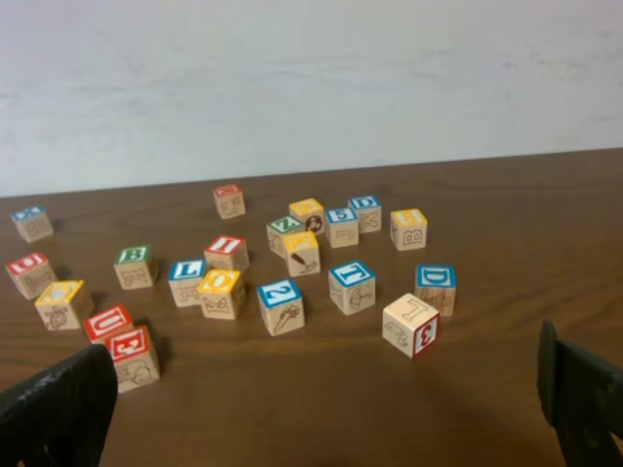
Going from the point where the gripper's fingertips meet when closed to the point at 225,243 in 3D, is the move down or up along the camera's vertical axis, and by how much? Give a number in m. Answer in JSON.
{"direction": "up", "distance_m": 0.025}

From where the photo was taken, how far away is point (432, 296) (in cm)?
33.1

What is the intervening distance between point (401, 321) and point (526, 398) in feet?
0.308

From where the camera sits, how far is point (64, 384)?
0.254 ft

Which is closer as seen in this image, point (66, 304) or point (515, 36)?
point (66, 304)

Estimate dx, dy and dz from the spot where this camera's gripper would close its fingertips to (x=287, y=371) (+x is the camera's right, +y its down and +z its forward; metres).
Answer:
(-0.020, 0.067, 0.214)

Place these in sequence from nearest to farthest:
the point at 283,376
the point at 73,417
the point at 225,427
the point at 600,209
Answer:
the point at 73,417
the point at 225,427
the point at 283,376
the point at 600,209

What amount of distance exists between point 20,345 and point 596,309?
18.73 inches

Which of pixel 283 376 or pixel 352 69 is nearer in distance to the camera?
pixel 283 376

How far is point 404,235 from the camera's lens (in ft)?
1.383

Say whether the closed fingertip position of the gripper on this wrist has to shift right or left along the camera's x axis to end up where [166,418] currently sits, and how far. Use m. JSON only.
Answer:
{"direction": "left", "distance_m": 0.099}

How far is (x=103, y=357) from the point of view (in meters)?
0.090

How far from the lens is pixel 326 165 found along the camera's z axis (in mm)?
619

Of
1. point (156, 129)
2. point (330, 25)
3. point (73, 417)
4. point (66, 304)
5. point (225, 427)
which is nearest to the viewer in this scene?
point (73, 417)

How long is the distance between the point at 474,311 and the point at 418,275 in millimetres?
58

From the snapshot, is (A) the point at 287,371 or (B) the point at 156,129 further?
(B) the point at 156,129

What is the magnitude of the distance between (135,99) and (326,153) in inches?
10.51

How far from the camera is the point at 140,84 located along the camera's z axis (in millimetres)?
554

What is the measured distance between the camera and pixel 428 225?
467mm

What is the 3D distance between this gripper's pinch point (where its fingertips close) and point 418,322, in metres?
0.215

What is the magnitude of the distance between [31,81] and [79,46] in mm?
83

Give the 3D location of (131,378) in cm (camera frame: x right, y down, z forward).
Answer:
(-12.7, 10.2, 30.0)

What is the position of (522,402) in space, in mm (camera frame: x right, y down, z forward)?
(137, 110, 268)

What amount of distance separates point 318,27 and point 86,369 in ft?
1.734

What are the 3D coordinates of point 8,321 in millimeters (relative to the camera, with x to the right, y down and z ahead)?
(-273, 79, 385)

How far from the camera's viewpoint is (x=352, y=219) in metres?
0.434

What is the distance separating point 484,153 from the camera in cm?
61.7
